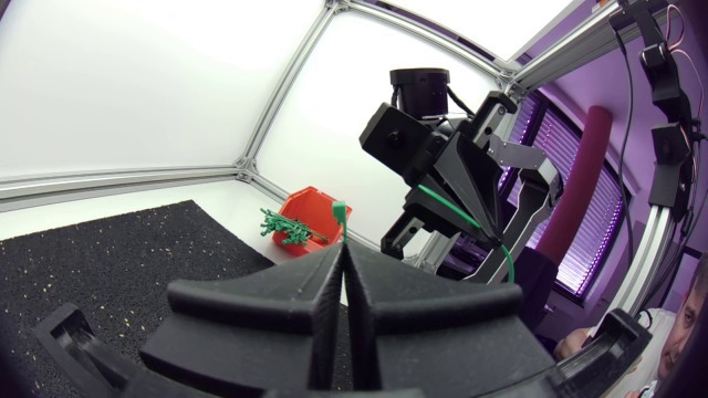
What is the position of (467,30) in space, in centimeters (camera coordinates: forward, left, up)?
(61.0, -38.4, 46.7)

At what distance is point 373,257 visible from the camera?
81mm

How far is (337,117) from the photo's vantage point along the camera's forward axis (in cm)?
82.4

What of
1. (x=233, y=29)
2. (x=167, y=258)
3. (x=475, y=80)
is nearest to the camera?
(x=167, y=258)

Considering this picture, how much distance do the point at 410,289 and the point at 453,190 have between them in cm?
11.4

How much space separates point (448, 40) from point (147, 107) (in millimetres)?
900

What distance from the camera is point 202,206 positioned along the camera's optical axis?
537 mm

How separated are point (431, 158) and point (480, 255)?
189.3 cm

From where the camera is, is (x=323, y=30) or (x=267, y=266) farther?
(x=323, y=30)

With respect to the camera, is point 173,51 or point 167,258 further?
point 173,51

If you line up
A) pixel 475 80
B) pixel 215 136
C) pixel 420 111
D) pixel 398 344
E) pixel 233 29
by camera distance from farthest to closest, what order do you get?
pixel 475 80, pixel 215 136, pixel 233 29, pixel 420 111, pixel 398 344

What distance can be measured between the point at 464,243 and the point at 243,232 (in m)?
1.695

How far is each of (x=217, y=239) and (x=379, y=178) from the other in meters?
0.539

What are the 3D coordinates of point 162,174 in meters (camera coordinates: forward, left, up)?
(0.477, 0.425, 0.015)

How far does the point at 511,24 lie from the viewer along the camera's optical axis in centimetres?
46.2

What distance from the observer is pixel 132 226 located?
0.306m

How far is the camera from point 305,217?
72.6 centimetres

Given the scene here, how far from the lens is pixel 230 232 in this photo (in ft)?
1.585

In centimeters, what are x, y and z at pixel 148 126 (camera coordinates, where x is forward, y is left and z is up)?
(41.8, 42.6, 11.8)

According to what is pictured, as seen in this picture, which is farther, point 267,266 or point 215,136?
point 215,136

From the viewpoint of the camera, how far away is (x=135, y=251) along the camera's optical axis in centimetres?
26.9

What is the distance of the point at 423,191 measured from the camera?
16.8 centimetres

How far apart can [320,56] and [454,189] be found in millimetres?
823
